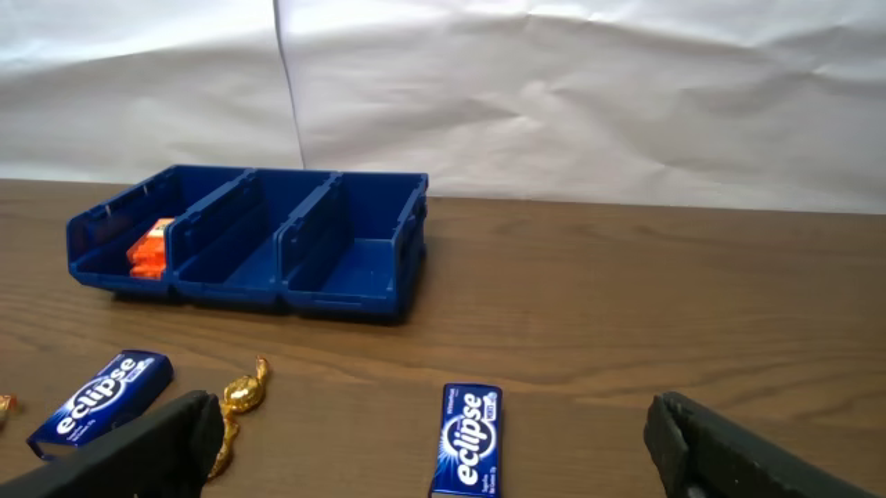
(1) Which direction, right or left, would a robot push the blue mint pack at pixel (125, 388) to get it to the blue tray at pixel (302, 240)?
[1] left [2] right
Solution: 2
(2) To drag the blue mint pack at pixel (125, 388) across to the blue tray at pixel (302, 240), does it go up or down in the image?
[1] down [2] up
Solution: 2
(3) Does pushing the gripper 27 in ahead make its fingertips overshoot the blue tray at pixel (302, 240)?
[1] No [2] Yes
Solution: 2
